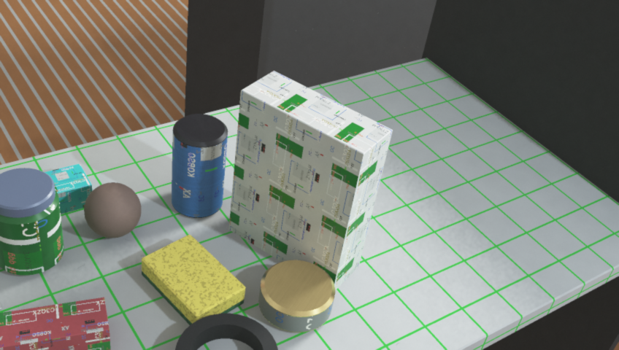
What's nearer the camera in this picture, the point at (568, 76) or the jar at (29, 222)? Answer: The jar at (29, 222).
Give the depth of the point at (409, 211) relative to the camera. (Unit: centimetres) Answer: About 101.6 cm.
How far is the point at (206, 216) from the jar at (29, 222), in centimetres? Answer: About 23.0 cm.
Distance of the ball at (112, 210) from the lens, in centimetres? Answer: About 86.3 cm.
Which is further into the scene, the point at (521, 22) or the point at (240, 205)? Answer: The point at (521, 22).
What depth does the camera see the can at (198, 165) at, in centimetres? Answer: About 89.2 cm.
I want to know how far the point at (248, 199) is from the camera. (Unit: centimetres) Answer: About 89.1 cm.
